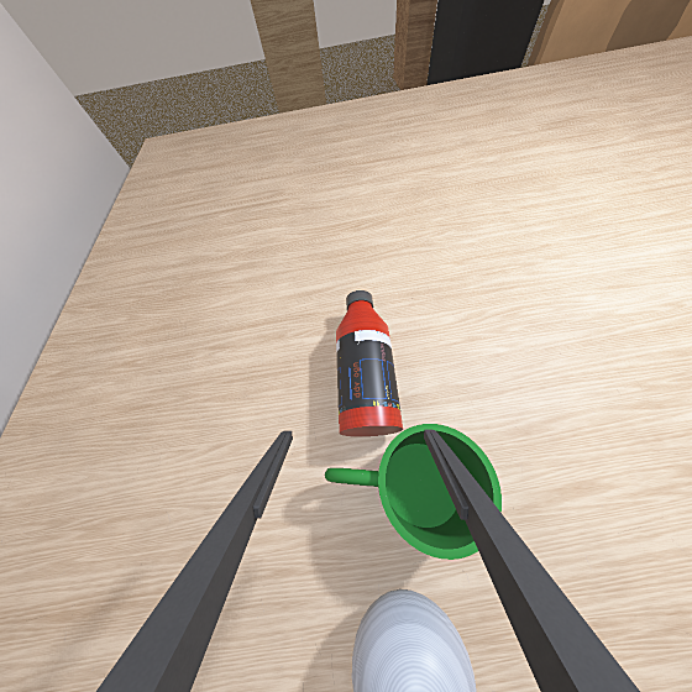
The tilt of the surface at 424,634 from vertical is 41 deg.
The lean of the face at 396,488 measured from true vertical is 90 deg.
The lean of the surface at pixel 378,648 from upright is 41 deg.
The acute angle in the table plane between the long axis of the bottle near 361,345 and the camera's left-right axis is 87 deg.
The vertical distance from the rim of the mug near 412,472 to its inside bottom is 6.5 cm.
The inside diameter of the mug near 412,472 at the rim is 6.6 cm.
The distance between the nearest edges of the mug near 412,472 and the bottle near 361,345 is 0.5 cm.
